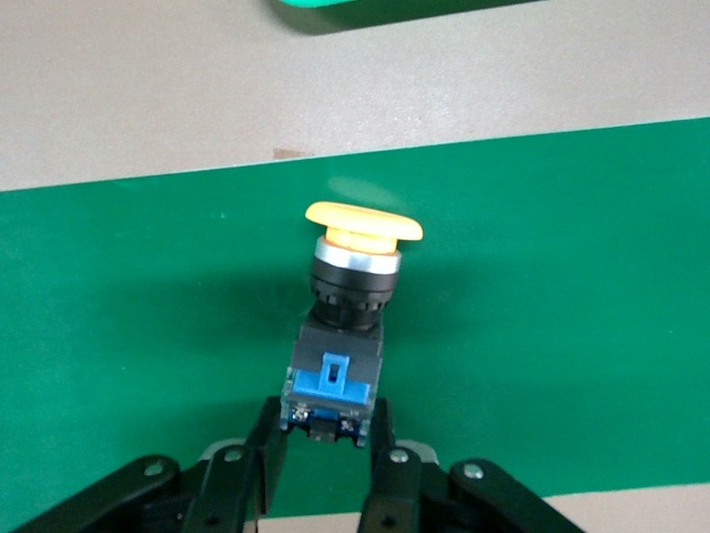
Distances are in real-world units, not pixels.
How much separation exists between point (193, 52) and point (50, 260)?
0.425 feet

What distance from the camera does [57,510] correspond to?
96mm

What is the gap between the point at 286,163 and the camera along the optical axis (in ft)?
0.537

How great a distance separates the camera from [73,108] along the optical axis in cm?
23.1

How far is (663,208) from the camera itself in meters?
0.162

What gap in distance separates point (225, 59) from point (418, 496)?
0.224 m

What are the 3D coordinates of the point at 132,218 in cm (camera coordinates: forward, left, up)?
(16.8, 8.9, 2.0)

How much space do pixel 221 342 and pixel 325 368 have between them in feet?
0.213

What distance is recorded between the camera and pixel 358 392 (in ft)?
0.419

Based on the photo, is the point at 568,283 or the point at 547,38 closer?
the point at 568,283

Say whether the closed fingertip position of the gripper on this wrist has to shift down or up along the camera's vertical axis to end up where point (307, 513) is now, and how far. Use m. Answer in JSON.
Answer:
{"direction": "down", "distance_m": 0.045}

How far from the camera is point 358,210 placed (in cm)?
14.7

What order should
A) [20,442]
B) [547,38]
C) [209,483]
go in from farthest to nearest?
1. [547,38]
2. [20,442]
3. [209,483]

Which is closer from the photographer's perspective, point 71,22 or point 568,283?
point 568,283

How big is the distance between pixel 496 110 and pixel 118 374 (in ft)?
0.721

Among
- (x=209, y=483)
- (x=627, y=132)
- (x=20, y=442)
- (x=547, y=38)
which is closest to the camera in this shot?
(x=209, y=483)

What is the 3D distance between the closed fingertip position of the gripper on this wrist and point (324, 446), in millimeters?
21

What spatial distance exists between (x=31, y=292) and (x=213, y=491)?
0.130m

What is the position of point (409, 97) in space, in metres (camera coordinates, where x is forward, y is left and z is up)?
(0.226, -0.028, 0.090)

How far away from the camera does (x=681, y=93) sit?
0.222m

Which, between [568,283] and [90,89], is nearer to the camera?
[568,283]

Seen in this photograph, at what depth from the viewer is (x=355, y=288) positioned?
0.132m

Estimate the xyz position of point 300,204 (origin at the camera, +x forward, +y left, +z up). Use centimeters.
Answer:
(16.6, 2.2, 2.4)

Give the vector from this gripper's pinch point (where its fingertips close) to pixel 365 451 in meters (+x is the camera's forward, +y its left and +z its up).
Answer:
(0.014, -0.014, -0.016)

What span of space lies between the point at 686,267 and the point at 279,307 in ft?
0.524

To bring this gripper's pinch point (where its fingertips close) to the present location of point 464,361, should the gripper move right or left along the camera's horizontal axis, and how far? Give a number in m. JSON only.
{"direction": "right", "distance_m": 0.054}

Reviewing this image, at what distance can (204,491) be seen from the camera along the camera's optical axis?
99mm
